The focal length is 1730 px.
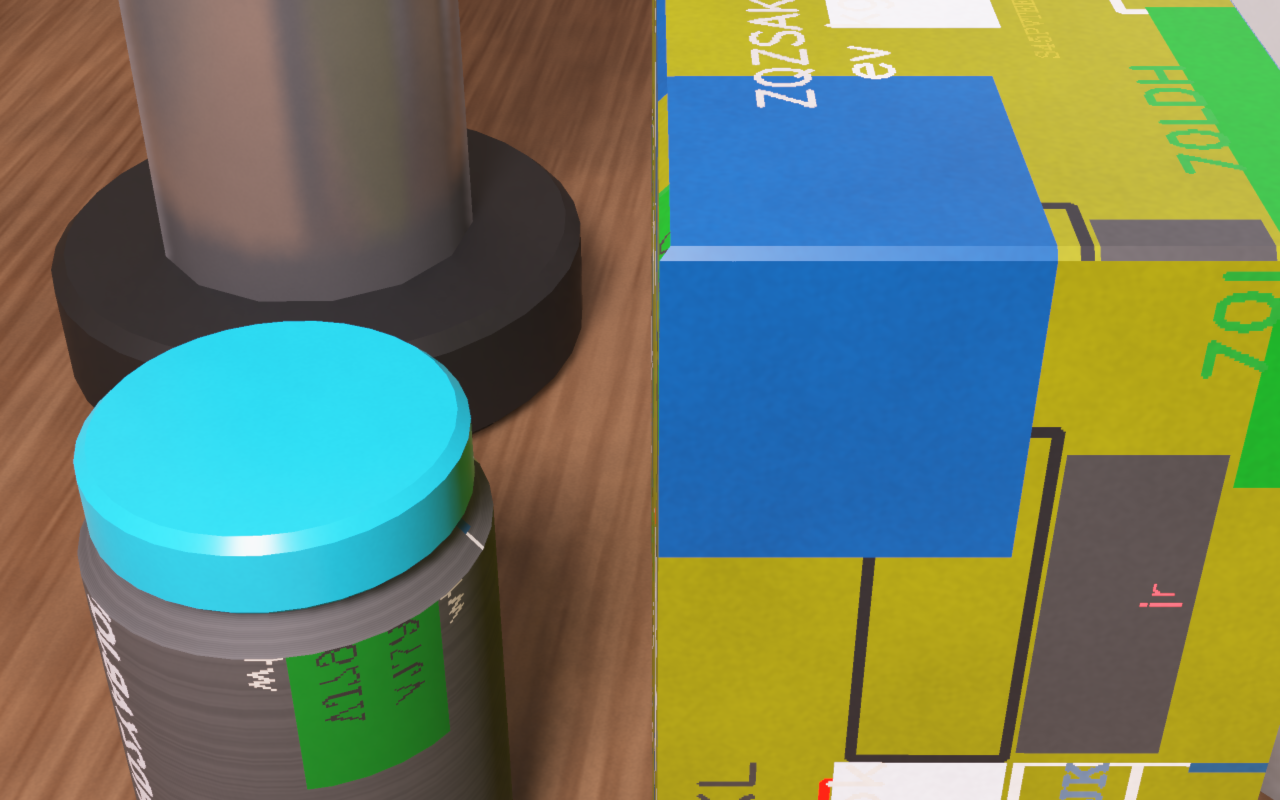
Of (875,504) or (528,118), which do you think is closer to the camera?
(875,504)

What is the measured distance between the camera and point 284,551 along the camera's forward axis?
0.828ft

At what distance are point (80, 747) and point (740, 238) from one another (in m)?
0.282

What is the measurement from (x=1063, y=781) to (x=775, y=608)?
34mm

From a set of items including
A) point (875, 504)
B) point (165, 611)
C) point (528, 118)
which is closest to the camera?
point (875, 504)

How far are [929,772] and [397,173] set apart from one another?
30.4cm

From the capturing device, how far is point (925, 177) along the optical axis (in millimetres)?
135

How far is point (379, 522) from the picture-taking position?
25.8cm

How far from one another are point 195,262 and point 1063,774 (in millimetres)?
335

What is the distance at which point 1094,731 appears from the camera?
0.153 metres

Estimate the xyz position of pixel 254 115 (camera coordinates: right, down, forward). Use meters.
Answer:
(-0.092, -0.068, 0.414)

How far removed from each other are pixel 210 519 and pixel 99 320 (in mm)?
200

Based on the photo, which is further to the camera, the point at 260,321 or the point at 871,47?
the point at 260,321

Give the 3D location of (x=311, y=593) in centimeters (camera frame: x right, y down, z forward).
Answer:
(-4.9, 2.9, 25.8)

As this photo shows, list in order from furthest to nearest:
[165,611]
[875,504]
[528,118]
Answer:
[528,118] > [165,611] > [875,504]

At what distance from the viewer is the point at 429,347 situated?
1.410ft

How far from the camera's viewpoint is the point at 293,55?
405 millimetres

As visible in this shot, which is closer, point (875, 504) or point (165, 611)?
point (875, 504)

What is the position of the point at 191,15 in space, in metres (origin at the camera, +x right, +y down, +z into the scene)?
(-0.104, -0.089, 0.402)

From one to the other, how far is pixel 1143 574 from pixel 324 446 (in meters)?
0.156

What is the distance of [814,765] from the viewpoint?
0.512 ft

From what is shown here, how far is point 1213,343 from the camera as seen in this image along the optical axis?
13.0cm

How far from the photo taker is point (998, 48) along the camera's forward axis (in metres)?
0.155
